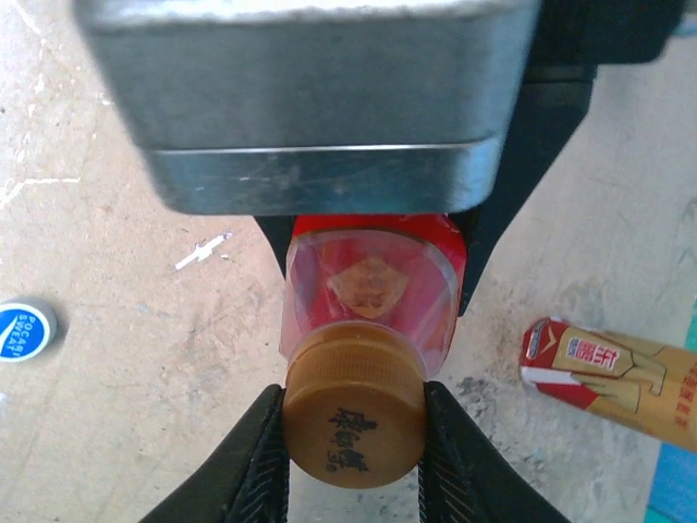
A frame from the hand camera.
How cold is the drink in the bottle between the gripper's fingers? Can't tell from the photo.
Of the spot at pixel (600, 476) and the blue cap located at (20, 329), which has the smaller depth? The blue cap located at (20, 329).
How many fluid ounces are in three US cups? Three US cups hold 24 US fluid ounces.
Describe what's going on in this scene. A gripper with black fingers is around an upright bottle with a red label, seen from above. A round blue and white cap is off to the left, and a red and tan package lies on its side to the right. The surface below is pale, worn and scuffed.
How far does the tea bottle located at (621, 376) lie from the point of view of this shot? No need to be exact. 298 millimeters.
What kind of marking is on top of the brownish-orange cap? Dark Chinese characters
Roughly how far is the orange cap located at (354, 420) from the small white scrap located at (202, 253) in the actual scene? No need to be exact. 198 millimeters.
